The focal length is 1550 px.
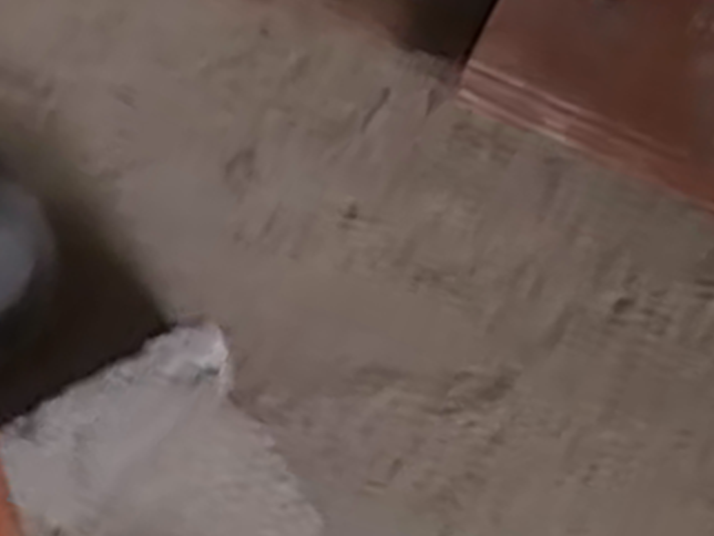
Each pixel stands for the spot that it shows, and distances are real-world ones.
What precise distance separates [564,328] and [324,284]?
10.0 centimetres

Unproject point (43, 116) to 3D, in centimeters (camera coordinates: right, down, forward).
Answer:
(-13.5, -6.5, 66.2)

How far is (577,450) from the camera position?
2.009 feet

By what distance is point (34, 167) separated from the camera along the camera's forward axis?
25.69 inches

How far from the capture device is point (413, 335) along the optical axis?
24.86 inches

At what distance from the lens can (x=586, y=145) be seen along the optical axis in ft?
2.064

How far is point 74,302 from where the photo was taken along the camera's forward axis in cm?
63.9

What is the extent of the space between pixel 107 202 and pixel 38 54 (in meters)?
0.088

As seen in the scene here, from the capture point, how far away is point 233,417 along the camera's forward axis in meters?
0.539

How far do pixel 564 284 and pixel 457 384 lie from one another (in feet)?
0.203

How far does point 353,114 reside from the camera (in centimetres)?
68.1

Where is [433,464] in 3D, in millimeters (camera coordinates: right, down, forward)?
(30, 76, 608)

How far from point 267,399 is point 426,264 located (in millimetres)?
90

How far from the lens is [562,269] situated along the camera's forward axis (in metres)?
0.639

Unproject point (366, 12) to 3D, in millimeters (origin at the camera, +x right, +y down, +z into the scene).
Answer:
(4, -115, 691)

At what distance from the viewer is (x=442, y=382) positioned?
2.039 feet

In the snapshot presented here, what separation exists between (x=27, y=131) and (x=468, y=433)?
227mm
